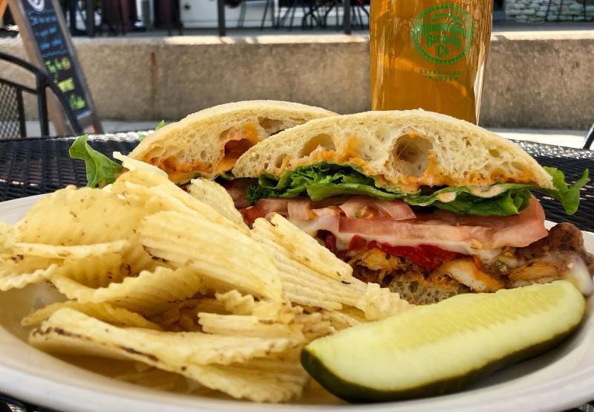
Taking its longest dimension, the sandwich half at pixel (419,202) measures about six inches.
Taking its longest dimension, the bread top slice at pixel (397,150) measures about five inches.
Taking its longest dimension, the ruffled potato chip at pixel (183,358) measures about three inches.
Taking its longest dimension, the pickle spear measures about three inches.
